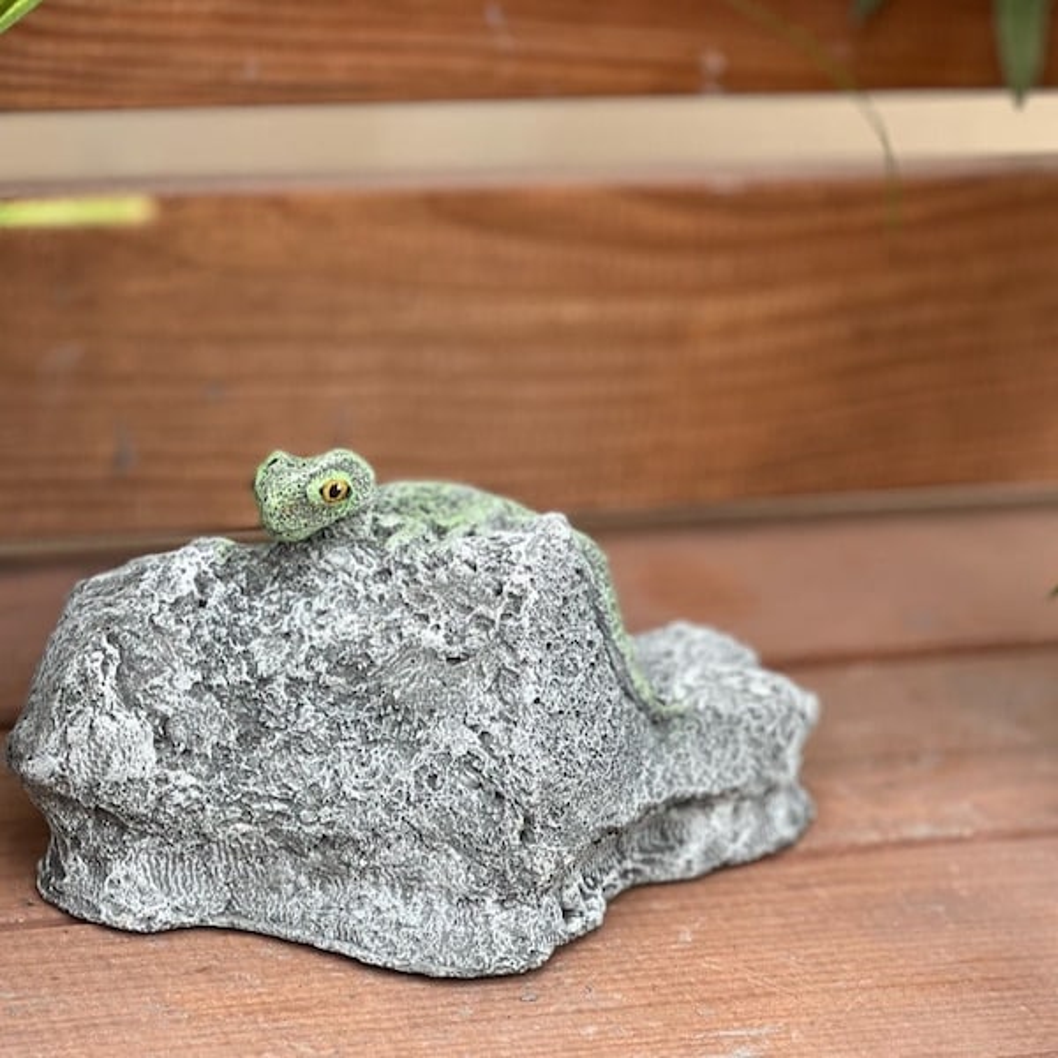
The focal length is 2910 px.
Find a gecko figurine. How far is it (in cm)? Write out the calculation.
Position in the image: (424, 522)
Endpoints: (265, 462), (681, 709)
Apparent size = sqrt((681 - 265)^2 + (709 - 462)^2) = 484 px
Physical size ≈ 12.5 cm
Depth = focal length * physical size / apparent size = 2910 * 12.5 / 484 = 75.2 cm
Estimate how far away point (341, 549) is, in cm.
74.7
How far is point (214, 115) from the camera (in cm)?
95.2
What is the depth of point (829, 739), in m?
0.88
